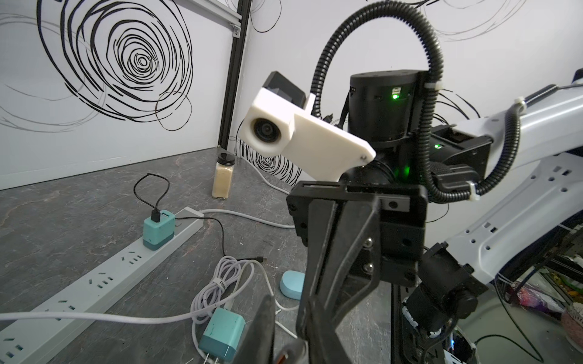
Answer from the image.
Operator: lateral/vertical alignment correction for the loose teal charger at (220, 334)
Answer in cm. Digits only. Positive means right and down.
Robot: (-8.6, 18.3)
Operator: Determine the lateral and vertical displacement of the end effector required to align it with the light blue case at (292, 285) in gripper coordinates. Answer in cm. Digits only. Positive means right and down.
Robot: (0.4, 21.9)
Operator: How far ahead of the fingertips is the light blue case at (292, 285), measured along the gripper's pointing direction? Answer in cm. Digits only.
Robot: 17.9
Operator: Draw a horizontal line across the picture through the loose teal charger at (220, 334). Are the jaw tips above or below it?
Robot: above
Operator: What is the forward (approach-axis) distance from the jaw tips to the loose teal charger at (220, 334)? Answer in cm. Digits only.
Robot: 8.5
